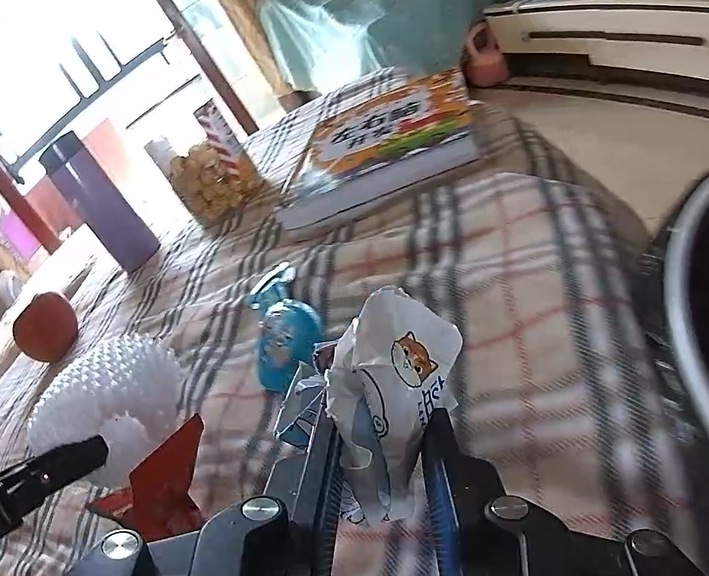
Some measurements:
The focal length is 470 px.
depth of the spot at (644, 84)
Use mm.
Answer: approximately 1153 millimeters
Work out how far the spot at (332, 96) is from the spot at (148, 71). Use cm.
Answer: approximately 354.8 centimeters
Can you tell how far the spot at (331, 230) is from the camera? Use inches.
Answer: approximately 13.2 inches
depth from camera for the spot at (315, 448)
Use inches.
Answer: approximately 3.8 inches
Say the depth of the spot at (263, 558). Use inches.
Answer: approximately 2.7 inches
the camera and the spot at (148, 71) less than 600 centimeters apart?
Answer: yep
